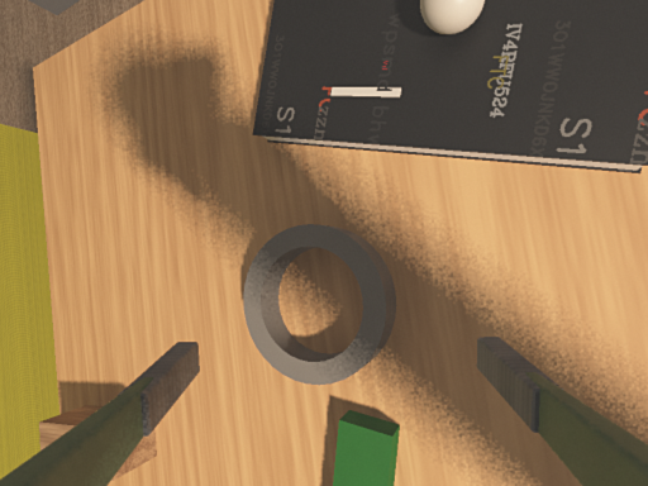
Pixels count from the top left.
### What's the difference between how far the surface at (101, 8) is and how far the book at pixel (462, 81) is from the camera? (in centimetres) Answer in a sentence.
The surface at (101, 8) sits deeper in the scene than the book at pixel (462, 81), by 149.0 centimetres.

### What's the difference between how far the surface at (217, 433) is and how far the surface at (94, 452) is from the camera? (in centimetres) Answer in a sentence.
The surface at (217, 433) sits deeper in the scene than the surface at (94, 452), by 24.5 centimetres.

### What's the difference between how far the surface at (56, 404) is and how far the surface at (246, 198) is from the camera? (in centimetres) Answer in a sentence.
The surface at (56, 404) sits deeper in the scene than the surface at (246, 198), by 26.7 centimetres.

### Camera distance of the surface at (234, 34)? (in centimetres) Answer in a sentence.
Measured from the camera, the surface at (234, 34) is 32.1 centimetres away.

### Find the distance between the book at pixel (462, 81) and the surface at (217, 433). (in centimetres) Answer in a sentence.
The vector from the book at pixel (462, 81) to the surface at (217, 433) has a length of 31.2 centimetres.

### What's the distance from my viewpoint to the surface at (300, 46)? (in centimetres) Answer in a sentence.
By my estimate, the surface at (300, 46) is 27.1 centimetres from the camera.

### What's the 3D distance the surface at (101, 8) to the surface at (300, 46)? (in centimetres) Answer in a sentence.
The actual distance between the surface at (101, 8) and the surface at (300, 46) is close to 194.6 centimetres.

